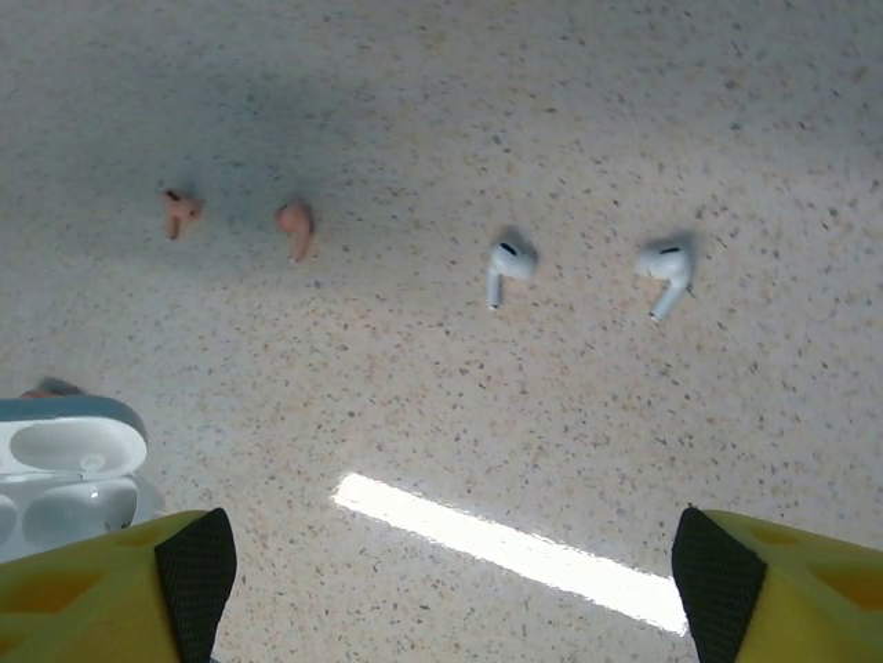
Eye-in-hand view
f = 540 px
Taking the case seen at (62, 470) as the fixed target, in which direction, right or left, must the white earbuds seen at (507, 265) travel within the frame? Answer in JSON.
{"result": "left"}

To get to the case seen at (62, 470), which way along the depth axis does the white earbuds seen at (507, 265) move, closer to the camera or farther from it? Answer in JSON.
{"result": "closer"}

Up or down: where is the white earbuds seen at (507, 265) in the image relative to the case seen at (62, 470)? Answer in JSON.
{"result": "up"}

